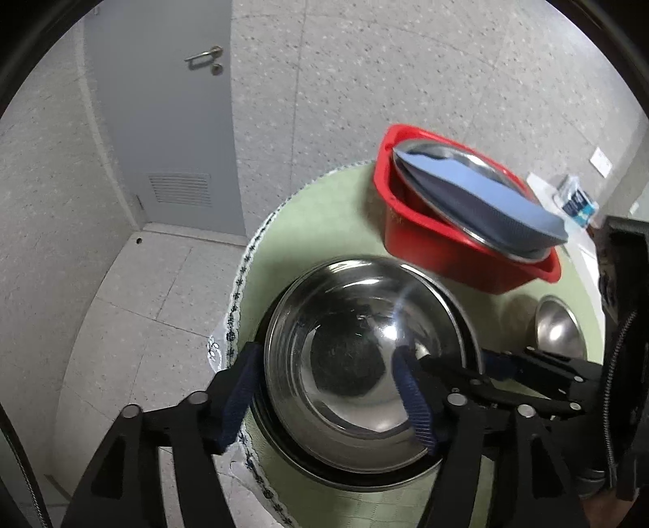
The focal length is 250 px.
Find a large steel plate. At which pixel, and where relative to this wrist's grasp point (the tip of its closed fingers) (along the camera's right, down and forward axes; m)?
[458,150], offset (0.219, -0.241, 0.208)

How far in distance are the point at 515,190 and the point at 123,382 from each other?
1764mm

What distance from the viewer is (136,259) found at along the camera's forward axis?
4.786 feet

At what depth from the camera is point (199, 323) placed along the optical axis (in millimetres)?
1315

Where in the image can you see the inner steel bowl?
(349,366)

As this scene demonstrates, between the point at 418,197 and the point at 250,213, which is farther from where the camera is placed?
the point at 250,213

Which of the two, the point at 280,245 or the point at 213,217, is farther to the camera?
the point at 213,217

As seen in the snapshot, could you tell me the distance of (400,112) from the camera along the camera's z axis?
77.2 cm

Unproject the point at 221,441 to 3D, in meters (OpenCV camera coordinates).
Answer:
(-0.031, 0.050, 0.062)

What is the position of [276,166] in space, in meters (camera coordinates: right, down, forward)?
(-0.224, -0.517, 1.099)

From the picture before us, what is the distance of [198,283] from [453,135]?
1547 millimetres

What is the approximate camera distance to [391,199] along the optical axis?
0.233 meters

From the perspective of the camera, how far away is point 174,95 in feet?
2.743

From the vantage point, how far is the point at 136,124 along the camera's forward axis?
0.953 meters

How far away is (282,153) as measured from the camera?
40.70 inches

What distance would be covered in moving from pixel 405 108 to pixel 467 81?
0.270m

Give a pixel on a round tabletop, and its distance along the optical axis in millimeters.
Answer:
(325,211), 357 millimeters

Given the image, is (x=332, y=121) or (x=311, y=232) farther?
(x=332, y=121)

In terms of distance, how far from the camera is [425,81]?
2.094 ft

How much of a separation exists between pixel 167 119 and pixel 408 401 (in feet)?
4.869
